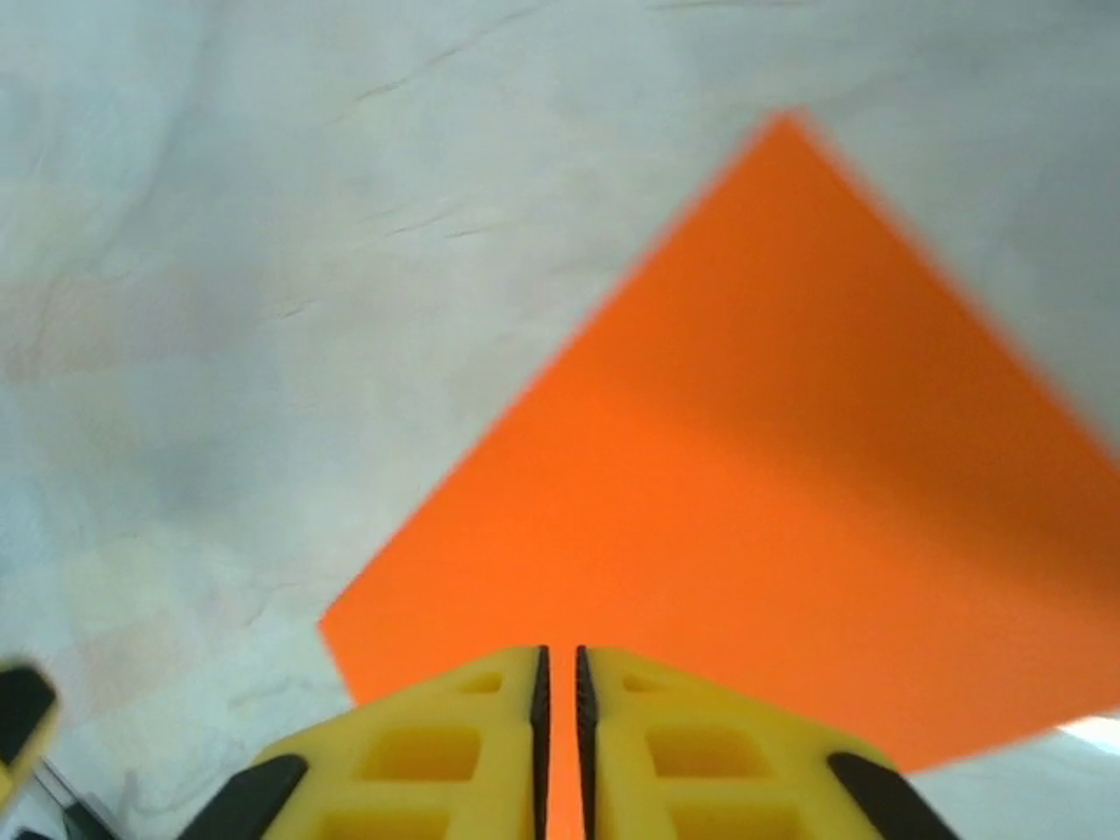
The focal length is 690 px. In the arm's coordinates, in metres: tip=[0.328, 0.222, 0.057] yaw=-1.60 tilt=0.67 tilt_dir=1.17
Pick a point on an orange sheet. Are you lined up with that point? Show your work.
Orange sheet: at (788, 482)
Spot straight below the gripper: (712, 558)
Offset right in the picture ≈ 0.013 m
Offset up in the picture ≈ 0.017 m
Picture right, in the arm's axes = (cos(yaw), sin(yaw)) = (cos(-1.60), sin(-1.60)) = (-0.029, -1.000)
Picture up, in the arm's axes = (-sin(yaw), cos(yaw)) = (1.000, -0.029)
Move = offset right × picture right + offset up × picture up = 0.013 × (-0.029, -1.000) + 0.017 × (1.000, -0.029) = (0.017, -0.013) m
New position = tip + move = (0.328, 0.222) + (0.017, -0.013) = (0.345, 0.209) m
Length of the move = √(0.017² + (-0.013)²) = 0.021 m
Lined up (within 0.02 m)? 0.021 ≥ 0.02, so no
